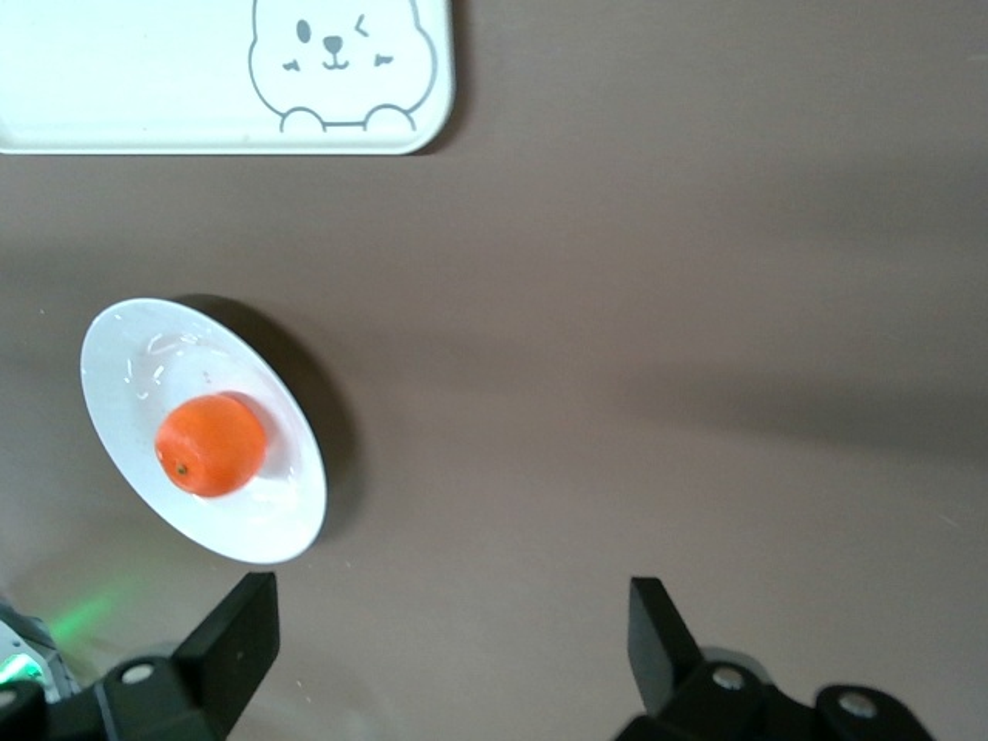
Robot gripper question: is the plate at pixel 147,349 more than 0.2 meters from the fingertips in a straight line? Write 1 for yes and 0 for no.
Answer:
1
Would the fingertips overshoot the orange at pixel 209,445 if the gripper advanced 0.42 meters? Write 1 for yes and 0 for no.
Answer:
1
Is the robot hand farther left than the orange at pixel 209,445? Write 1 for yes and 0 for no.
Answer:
0
